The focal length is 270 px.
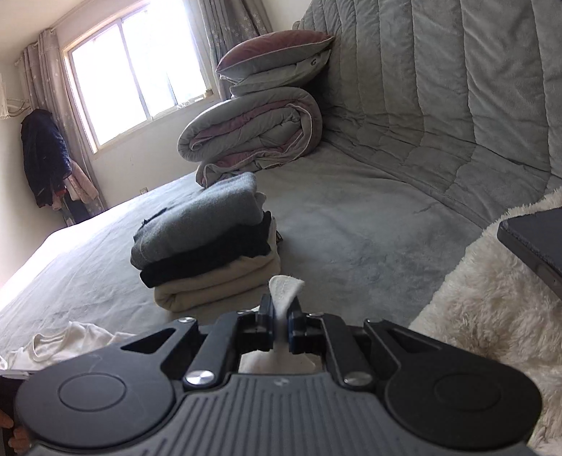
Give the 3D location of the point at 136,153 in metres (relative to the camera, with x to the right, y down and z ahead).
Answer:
(-1.402, -0.737, 2.297)

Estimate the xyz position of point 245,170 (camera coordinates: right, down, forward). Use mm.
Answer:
(-122, -201, 921)

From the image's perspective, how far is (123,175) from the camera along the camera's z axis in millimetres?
2341

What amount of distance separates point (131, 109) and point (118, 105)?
171 mm

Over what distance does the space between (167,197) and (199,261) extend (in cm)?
89.5

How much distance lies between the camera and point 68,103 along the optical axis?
188.2 centimetres

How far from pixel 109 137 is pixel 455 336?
3.032m

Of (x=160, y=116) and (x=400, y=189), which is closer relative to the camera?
(x=400, y=189)

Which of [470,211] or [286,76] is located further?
[286,76]

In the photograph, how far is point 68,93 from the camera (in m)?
1.861

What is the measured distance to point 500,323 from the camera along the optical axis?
12.1cm

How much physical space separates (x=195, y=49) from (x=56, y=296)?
2398 mm

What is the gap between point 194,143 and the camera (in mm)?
889

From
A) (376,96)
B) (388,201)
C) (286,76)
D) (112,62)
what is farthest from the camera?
(112,62)

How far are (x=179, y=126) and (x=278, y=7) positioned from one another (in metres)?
1.393

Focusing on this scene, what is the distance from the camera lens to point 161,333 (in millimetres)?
77

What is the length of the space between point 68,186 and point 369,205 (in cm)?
274.9

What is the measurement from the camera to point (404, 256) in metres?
0.299

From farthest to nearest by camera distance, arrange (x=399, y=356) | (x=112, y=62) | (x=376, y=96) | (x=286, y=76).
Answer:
(x=112, y=62), (x=286, y=76), (x=376, y=96), (x=399, y=356)

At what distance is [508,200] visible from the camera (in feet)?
0.771

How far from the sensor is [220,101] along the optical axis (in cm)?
223.1

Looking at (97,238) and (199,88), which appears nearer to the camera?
(97,238)

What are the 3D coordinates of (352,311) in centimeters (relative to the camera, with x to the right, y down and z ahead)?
(7.5, 8.7, 26.5)
